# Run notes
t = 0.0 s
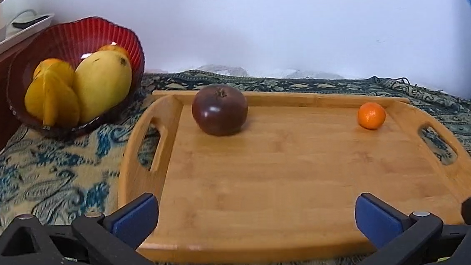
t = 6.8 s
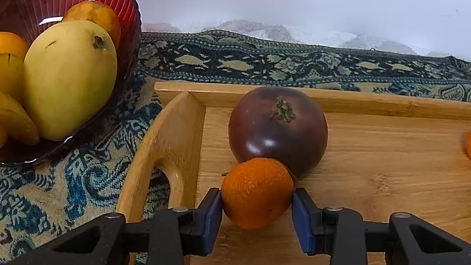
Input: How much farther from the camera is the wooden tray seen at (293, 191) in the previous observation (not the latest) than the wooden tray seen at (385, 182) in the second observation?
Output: 0.074 meters.
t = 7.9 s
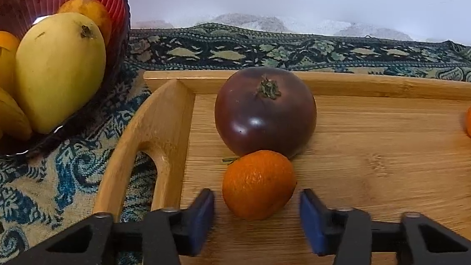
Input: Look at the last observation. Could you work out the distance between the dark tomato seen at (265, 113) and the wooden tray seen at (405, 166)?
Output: Around 0.111 meters.
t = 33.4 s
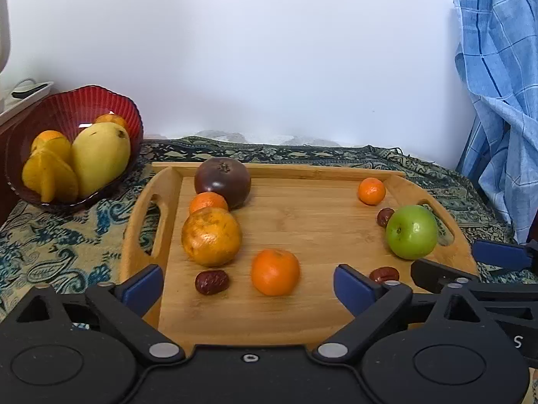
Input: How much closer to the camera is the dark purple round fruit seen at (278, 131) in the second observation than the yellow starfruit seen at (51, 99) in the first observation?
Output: 0.122 meters.
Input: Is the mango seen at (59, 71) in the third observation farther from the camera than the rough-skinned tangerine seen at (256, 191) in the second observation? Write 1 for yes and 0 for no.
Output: 1
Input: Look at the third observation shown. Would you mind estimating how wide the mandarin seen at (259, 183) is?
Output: Around 0.039 meters.
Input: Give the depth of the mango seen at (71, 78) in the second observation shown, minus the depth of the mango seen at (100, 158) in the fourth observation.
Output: -0.127 meters.
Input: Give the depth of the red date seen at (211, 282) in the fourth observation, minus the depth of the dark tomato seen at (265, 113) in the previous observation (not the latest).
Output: 0.050 meters.
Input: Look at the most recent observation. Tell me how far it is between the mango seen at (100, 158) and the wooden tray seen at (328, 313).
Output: Around 0.297 meters.
